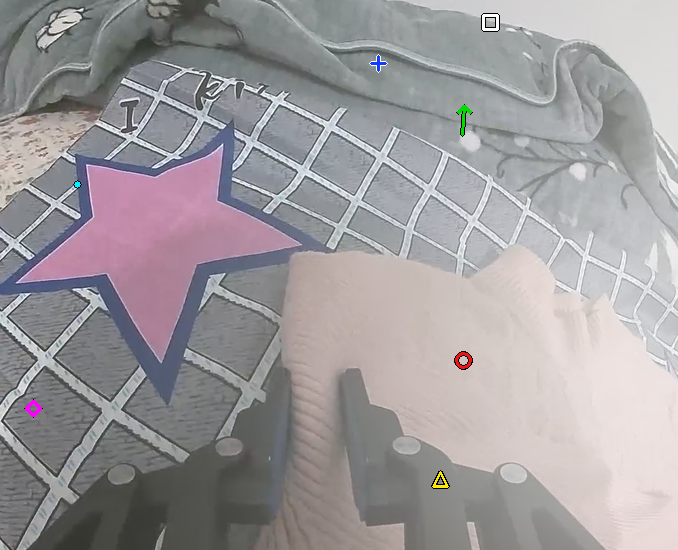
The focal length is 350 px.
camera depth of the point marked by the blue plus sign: 0.260 metres
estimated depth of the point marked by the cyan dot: 0.181 metres
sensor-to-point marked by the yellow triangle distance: 0.064 metres
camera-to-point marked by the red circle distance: 0.160 metres
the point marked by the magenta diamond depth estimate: 0.092 metres
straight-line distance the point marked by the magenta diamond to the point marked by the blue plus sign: 0.325 metres
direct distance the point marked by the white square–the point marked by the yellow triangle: 0.466 metres
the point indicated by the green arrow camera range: 0.269 metres
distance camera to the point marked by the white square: 0.319 metres
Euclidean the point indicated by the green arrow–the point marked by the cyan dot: 0.307 metres
